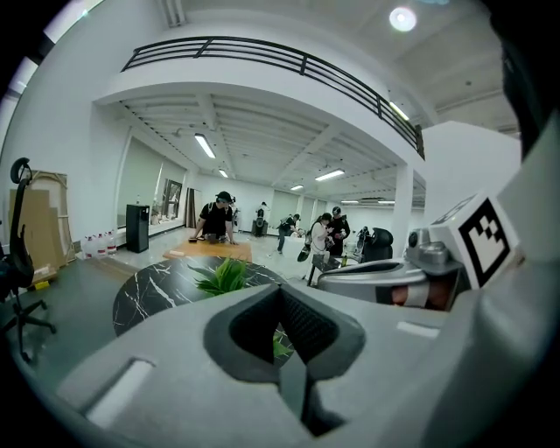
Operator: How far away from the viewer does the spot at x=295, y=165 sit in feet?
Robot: 11.7
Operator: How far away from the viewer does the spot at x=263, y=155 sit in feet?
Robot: 11.5
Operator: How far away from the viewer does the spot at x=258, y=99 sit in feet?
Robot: 4.4
